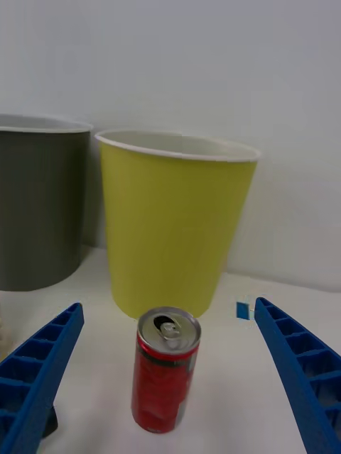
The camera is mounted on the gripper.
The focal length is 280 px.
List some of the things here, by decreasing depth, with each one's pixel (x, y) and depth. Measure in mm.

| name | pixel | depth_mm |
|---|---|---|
| dark gray bucket | [42, 160] | 326 |
| yellow-green paper bucket | [173, 203] | 292 |
| red soda can | [168, 340] | 216 |

